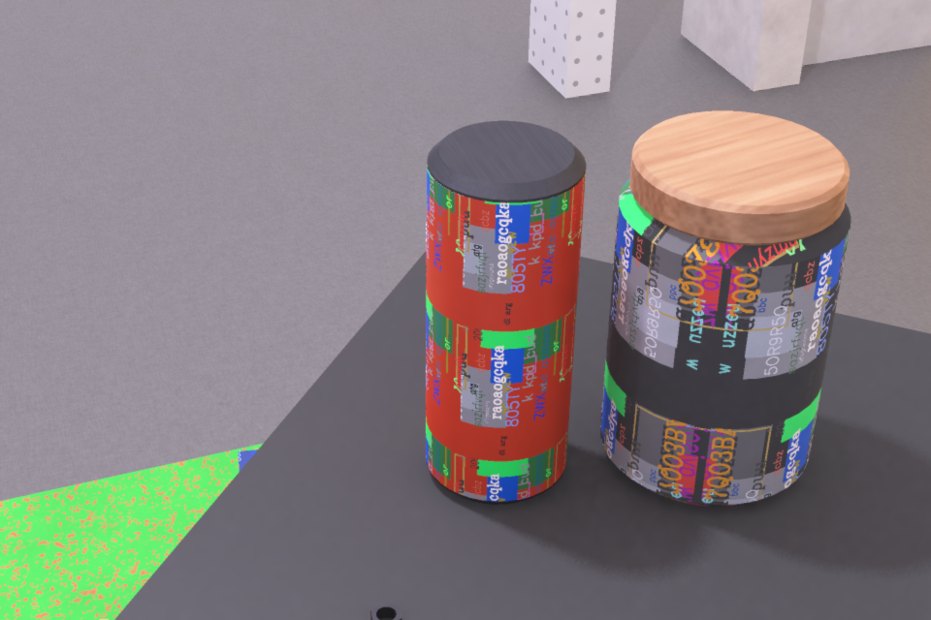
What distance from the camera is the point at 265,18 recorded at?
3.372 metres

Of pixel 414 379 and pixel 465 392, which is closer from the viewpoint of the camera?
pixel 465 392

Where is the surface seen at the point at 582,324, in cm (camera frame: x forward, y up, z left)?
(66.2, -0.6, -5.1)

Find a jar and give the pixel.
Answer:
[722, 305]

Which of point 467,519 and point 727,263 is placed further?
point 467,519

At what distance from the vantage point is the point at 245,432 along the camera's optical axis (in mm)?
2133

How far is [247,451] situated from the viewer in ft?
3.462

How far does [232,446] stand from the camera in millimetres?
2108

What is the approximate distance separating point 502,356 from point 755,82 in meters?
2.668

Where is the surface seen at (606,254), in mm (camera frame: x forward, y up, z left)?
(2554, 93, -236)

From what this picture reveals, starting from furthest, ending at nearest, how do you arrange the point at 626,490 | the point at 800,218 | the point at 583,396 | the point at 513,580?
the point at 583,396 → the point at 626,490 → the point at 513,580 → the point at 800,218

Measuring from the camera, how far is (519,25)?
336.4 centimetres

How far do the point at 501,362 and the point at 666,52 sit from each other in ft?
9.258

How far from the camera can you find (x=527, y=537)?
1.793 feet

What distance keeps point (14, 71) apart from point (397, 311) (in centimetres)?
265.5

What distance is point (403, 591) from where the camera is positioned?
1.714 ft

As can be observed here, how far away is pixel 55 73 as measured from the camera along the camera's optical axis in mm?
3116

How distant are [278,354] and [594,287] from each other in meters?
1.644
